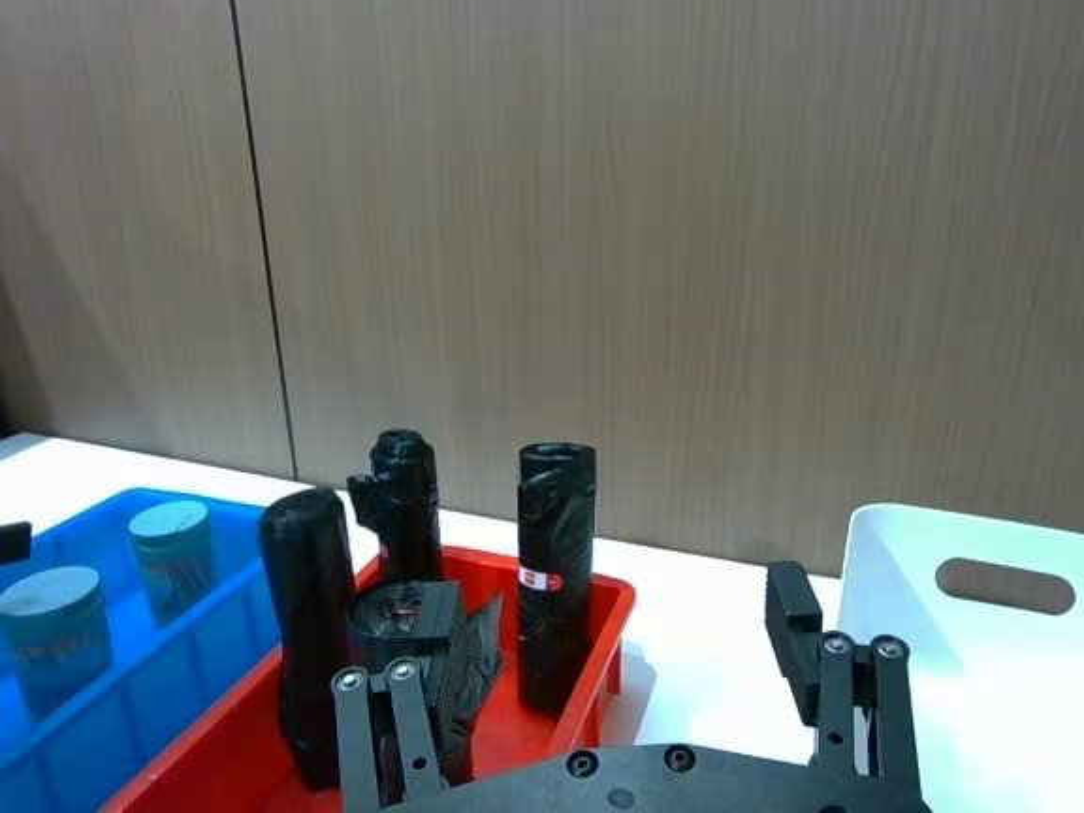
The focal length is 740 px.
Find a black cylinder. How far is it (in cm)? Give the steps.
Position in the image: (557, 473)
Endpoints: (520, 575), (590, 578)
Size in pixels = sqrt((590 - 520)^2 + (578 - 575)^2) = 70 px
True size ≈ 4.1 cm
Depth = focal length * true size / size in pixels = 740 * 4.1 / 70 = 43.3 cm
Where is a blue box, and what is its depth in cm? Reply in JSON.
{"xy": [64, 761], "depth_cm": 36.0}
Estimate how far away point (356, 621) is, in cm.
27.6
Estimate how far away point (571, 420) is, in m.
0.631
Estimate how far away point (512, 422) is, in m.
0.649
